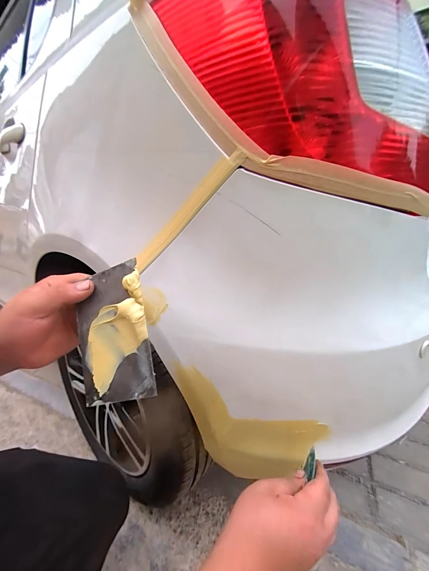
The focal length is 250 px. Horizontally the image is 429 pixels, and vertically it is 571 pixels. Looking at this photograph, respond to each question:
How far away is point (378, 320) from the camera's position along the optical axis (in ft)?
0.994

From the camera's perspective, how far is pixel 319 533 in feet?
0.805

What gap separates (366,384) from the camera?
1.041 feet

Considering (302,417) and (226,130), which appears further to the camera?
(302,417)

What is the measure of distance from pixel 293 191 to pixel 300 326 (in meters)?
0.157

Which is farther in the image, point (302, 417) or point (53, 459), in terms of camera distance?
point (53, 459)

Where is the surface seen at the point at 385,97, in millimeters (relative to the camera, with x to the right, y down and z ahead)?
(231, -253, 334)

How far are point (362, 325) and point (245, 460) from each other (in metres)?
0.272

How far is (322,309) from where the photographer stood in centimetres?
29.9

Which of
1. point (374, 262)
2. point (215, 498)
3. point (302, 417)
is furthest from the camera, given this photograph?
point (215, 498)

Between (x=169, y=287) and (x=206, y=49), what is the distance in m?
0.406

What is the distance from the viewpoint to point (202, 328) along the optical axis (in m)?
0.334

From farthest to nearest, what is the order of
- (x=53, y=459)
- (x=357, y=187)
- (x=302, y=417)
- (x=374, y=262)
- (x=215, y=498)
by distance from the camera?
1. (x=215, y=498)
2. (x=53, y=459)
3. (x=302, y=417)
4. (x=374, y=262)
5. (x=357, y=187)

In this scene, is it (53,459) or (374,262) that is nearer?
(374,262)

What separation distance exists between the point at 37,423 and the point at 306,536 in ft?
3.402

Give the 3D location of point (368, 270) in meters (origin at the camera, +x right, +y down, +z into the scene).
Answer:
(0.182, -0.018, 0.292)

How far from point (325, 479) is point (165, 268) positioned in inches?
12.75

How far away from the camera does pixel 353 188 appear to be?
0.259m

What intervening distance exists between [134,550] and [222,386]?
1.793 ft

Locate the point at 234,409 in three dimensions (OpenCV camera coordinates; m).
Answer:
(0.028, 0.178, 0.356)

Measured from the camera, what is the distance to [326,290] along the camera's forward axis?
0.294 m

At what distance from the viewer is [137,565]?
54.4 centimetres

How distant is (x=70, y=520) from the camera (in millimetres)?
380
